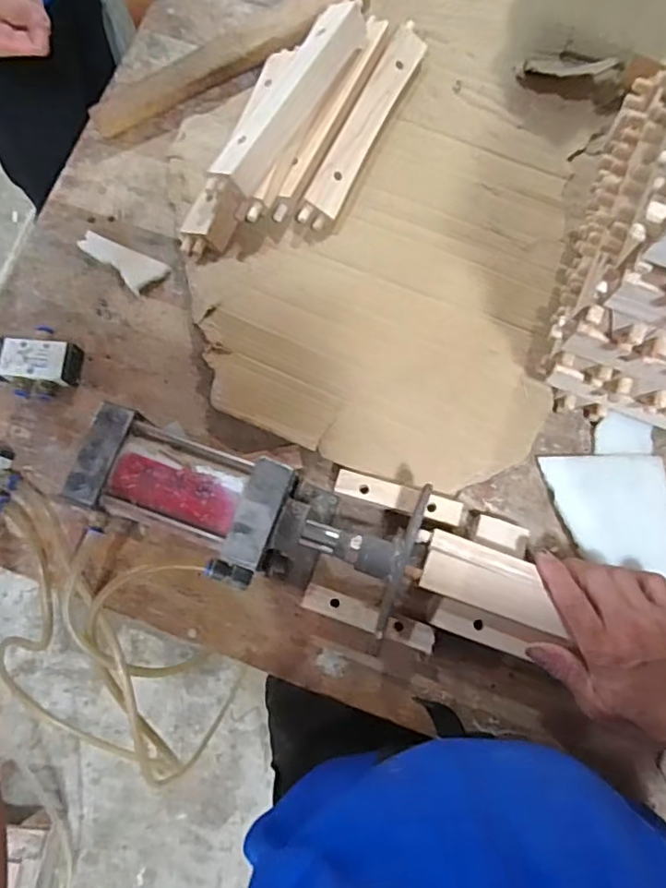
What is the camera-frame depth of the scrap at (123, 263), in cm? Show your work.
Opposite edges: (88, 230), (154, 284)
Physical size across the line of sight ≈ 9.4 cm
Size in pixels = √((154 − 88)² + (284 − 230)²) = 85 px
Focal length ≈ 590 px
Distance from the camera = focal length × physical size ÷ size in pixels = 590 × 9.4 ÷ 85 = 65.2 cm
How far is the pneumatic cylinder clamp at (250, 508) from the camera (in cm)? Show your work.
Opposite edges: (78, 448), (386, 579)
Physical size across the line of sight ≈ 30.4 cm
Size in pixels = √((386 − 78)² + (579 − 448)²) = 335 px
Distance from the camera = focal length × physical size ÷ size in pixels = 590 × 30.4 ÷ 335 = 53.5 cm
